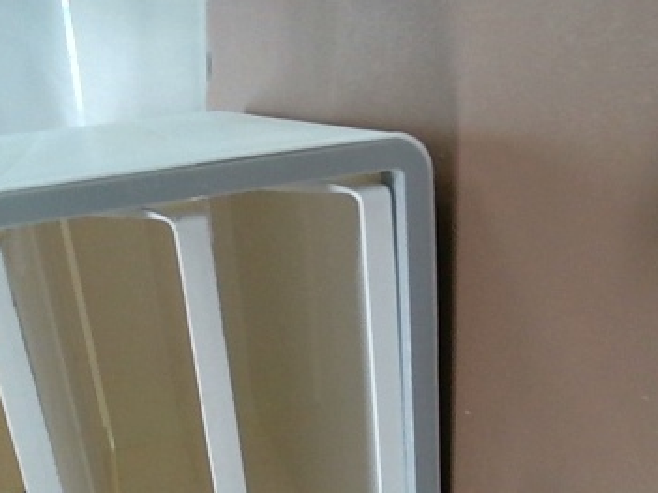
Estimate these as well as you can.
Assess if the spot at <225, 64> is at a larger distance from the camera than the spot at <12, 216>.
A) No
B) Yes
B) Yes
Please report the distance between the lens and the spot at <77, 492>.
A) 141 millimeters
B) 71 millimeters
C) 279 millimeters
C) 279 millimeters
From where this photo was taken, how far away is the spot at <180, 141>?
A) 1142 millimeters
B) 170 millimeters
C) 321 millimeters
D) 605 millimeters
C) 321 millimeters
Would the spot at <390, 452> be more than 500 millimeters from the camera in this shot?
A) No
B) Yes
A) No
How far are the spot at <225, 64> and the spot at <12, 216> from each other?
A) 3899 millimeters
B) 891 millimeters
C) 1864 millimeters
D) 426 millimeters
D) 426 millimeters
